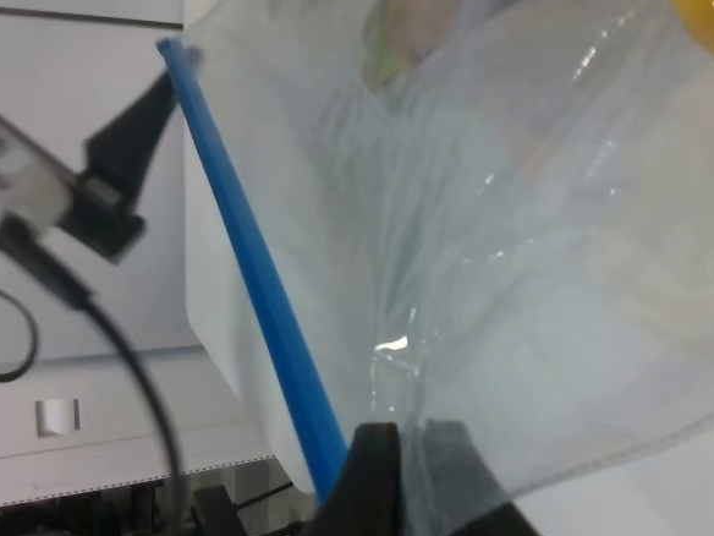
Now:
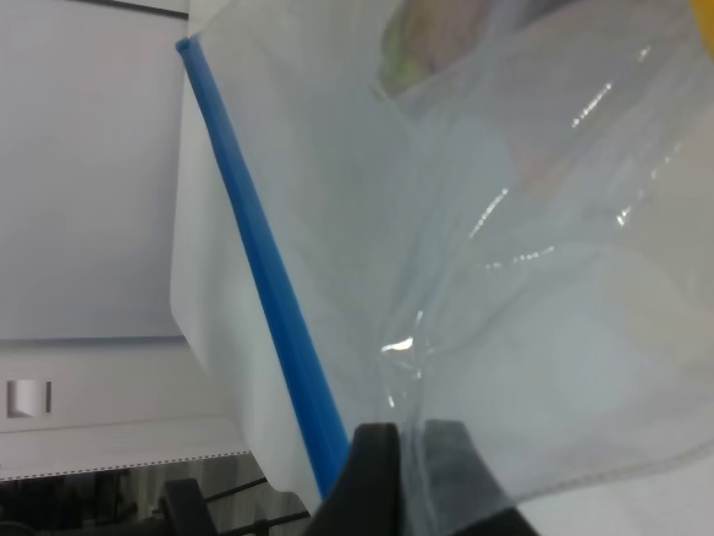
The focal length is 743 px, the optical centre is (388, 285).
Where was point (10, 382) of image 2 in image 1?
[38, 402]
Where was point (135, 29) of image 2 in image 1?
[132, 44]
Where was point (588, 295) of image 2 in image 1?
[593, 275]
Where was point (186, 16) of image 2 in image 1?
[181, 26]
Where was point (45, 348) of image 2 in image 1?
[70, 366]
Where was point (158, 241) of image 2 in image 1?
[170, 253]
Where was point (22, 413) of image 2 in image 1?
[52, 431]
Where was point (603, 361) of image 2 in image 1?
[613, 341]
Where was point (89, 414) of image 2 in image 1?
[118, 428]
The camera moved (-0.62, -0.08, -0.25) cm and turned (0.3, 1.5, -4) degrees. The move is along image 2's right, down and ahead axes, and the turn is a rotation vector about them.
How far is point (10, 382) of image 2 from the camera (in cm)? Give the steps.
Match in image 1: (38, 402)
Lens distortion: small
Corrected for the turn = (38, 402) rotated by (-0.3, -1.5, 4) degrees = (6, 382)
Parallax in x = 6 - 10 = -4 px, too small to triangulate
Depth: about 135.3 cm
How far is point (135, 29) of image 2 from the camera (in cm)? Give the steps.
Match in image 1: (132, 44)
Lens distortion: small
Corrected for the turn = (132, 44) rotated by (-0.3, -1.5, 4) degrees = (128, 28)
Parallax in x = 128 - 135 = -7 px, too small to triangulate
Depth: about 77.4 cm
